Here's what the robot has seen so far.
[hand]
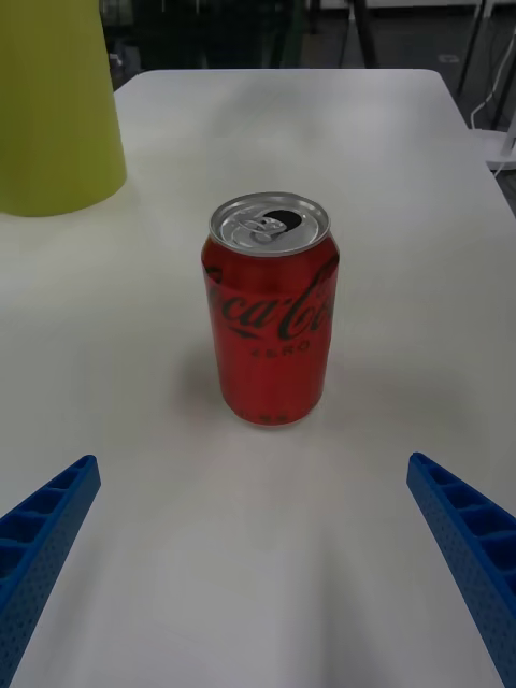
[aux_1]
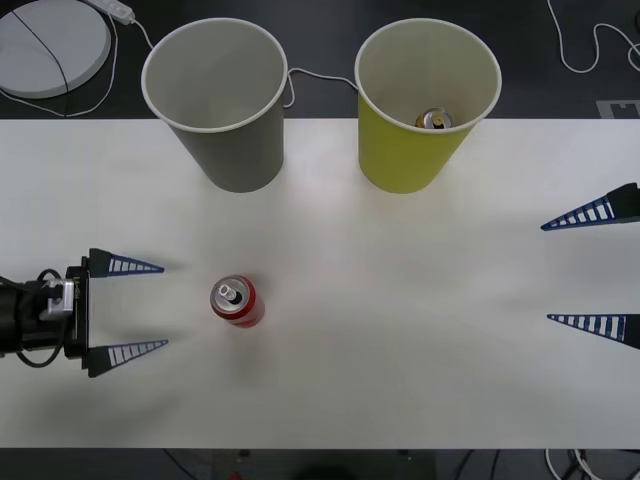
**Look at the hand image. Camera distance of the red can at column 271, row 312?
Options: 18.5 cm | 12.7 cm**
18.5 cm

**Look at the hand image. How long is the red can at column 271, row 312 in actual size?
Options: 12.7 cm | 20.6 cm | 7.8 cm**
12.7 cm

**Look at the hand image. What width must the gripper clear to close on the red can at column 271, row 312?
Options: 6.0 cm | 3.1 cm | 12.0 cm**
6.0 cm

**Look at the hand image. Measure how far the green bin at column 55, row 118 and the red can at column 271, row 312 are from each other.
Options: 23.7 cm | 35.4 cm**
35.4 cm

